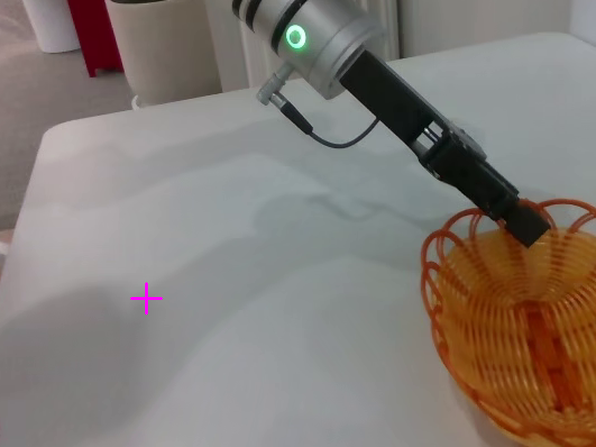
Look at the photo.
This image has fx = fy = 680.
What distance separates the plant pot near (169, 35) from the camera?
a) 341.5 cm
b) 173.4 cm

b) 173.4 cm

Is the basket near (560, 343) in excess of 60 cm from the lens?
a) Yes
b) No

b) No

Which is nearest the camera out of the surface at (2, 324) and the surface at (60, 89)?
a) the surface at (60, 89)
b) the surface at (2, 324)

b) the surface at (2, 324)

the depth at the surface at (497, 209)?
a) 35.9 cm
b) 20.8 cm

a) 35.9 cm

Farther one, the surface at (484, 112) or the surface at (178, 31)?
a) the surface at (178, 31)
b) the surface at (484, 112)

a) the surface at (178, 31)

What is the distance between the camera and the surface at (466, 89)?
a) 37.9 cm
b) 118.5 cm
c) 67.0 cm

c) 67.0 cm

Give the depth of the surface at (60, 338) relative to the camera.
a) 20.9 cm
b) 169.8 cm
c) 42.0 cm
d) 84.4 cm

c) 42.0 cm

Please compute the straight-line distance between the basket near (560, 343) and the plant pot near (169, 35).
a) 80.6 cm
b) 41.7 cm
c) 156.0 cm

c) 156.0 cm

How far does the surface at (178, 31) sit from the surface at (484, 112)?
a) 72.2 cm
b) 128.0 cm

b) 128.0 cm

